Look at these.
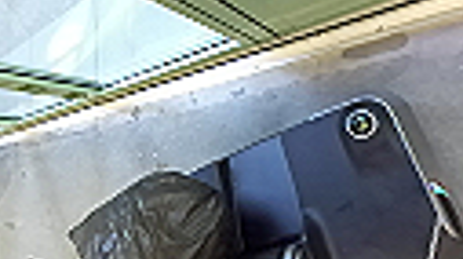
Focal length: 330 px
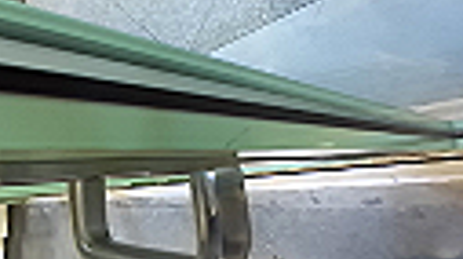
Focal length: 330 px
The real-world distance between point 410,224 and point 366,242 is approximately sixteen centimetres.
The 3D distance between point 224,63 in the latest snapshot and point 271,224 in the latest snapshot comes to one hundred twenty-six centimetres.
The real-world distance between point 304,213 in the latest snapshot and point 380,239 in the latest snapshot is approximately twenty-eight centimetres.
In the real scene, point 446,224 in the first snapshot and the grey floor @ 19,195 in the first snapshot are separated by two hundred thirty-eight centimetres, point to point.
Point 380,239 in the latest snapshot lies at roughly one hundred ten centimetres from the camera.
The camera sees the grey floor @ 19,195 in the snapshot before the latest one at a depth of two hundred twelve centimetres.
